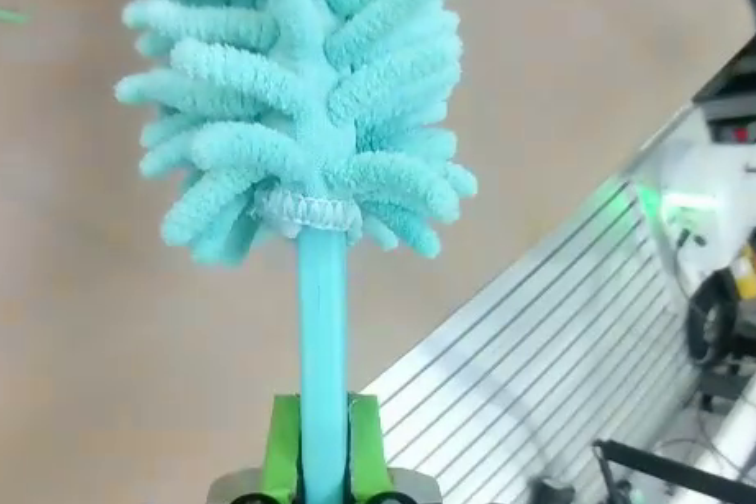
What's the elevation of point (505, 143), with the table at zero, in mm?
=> Its height is 0 millimeters.
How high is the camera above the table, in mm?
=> The camera is at 356 millimeters.
